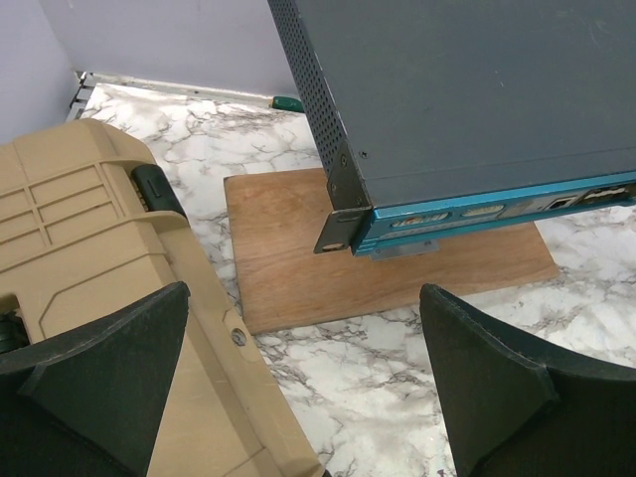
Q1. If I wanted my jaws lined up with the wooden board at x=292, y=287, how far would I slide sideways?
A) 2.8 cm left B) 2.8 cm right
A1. A

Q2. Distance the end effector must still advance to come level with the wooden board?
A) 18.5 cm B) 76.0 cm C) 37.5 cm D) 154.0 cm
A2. A

